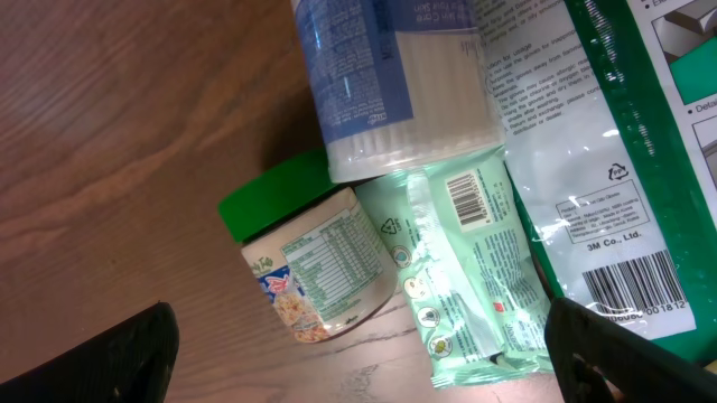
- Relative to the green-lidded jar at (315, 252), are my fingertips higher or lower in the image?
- In the image, the fingertips appear lower than the green-lidded jar at (315, 252).
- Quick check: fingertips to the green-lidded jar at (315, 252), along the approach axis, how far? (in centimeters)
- Roughly 7cm ahead of the tips.
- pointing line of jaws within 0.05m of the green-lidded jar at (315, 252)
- yes
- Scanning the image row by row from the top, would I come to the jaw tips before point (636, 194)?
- No.
